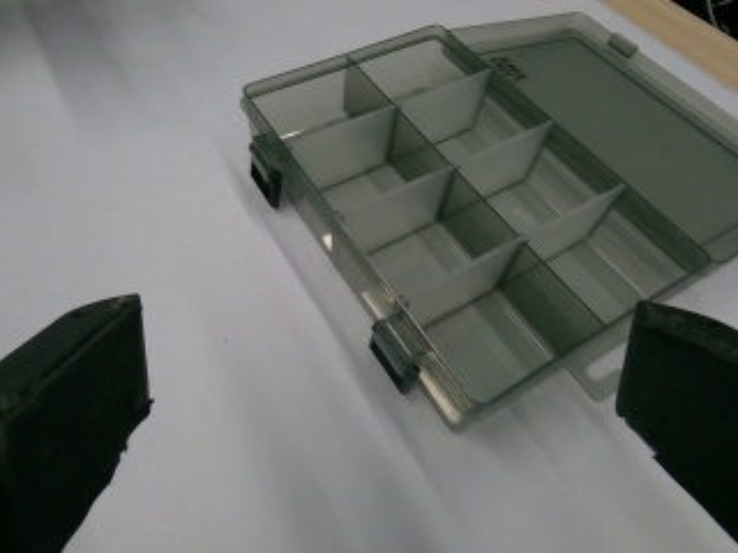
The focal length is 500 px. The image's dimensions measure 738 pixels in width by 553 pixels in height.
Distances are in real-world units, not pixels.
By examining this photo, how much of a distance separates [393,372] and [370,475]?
0.042 meters

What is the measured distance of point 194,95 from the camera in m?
0.313

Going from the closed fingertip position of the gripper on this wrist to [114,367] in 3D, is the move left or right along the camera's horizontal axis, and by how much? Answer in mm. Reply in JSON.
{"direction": "left", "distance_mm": 39}

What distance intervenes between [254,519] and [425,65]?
265 mm

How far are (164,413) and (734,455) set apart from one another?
194 mm

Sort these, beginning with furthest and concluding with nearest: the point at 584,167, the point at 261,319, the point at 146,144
the point at 146,144 > the point at 584,167 > the point at 261,319

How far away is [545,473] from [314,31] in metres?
0.320

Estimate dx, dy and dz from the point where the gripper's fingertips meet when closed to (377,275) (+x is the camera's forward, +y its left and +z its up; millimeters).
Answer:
(93, -3, 7)

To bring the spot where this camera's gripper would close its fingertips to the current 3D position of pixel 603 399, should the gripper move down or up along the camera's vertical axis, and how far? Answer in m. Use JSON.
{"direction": "down", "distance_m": 0.039}

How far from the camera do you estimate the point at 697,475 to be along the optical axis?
0.077 metres

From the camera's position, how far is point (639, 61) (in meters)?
0.355

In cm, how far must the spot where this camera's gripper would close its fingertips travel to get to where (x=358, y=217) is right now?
11.6

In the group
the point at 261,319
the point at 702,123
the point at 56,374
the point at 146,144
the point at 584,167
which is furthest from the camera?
the point at 702,123

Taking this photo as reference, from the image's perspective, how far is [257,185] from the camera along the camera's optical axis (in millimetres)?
277

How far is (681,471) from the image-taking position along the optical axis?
0.259ft

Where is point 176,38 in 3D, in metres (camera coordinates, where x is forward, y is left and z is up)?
(0.344, 0.136, 0.169)

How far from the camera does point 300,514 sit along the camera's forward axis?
191mm

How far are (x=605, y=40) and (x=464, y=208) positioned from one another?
21.9 cm

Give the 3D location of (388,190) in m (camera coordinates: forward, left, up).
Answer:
(0.281, -0.010, 0.048)

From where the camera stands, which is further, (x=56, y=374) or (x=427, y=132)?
(x=427, y=132)

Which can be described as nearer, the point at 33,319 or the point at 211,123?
the point at 33,319

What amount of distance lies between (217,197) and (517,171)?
0.164 meters

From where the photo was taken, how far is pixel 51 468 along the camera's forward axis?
0.060 metres

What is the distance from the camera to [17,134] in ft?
0.926

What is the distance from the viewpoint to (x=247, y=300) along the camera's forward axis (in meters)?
0.238

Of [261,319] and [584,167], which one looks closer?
[261,319]

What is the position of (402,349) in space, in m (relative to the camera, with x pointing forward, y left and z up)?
(0.200, -0.013, -0.029)
